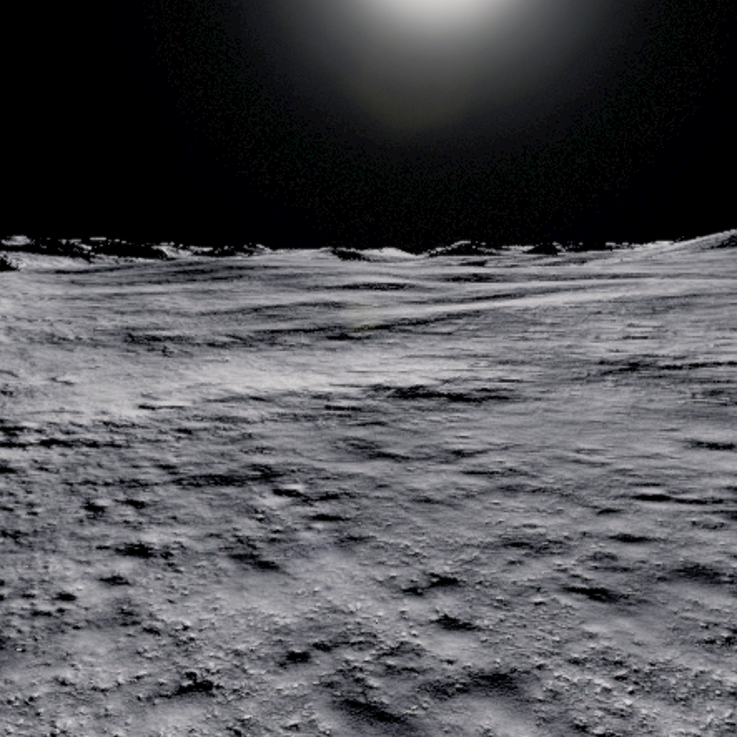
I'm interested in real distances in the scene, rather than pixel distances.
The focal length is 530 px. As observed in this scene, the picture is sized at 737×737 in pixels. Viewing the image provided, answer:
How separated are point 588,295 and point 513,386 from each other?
30084mm

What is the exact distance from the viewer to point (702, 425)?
587 inches

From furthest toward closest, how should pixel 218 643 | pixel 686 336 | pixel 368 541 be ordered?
pixel 686 336, pixel 368 541, pixel 218 643

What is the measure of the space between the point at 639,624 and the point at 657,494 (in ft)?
14.7

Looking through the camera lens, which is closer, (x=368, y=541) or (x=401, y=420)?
(x=368, y=541)

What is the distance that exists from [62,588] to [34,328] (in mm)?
37949

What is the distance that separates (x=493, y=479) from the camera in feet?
41.1

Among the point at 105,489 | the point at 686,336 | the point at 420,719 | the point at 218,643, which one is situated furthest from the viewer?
the point at 686,336

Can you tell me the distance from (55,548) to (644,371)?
20.4 meters

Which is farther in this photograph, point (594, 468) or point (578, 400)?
point (578, 400)

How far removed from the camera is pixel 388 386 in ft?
75.0

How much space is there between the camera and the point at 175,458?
15.0 m

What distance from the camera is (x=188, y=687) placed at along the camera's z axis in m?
6.46

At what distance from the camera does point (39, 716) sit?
6056 millimetres

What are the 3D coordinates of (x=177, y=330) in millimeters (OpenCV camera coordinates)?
(-14779, -2765, 40706)

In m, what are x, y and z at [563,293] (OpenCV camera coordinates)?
(18.09, -6.69, 51.70)

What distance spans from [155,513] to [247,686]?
237 inches

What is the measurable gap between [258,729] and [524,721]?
3.10m

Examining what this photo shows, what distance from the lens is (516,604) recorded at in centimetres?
793

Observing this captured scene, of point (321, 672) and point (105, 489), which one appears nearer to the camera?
point (321, 672)

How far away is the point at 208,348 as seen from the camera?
3442 centimetres

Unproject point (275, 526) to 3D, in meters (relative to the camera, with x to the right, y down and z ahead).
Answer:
(-1.94, 3.31, 10.68)

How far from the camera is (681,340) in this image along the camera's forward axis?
2588 cm
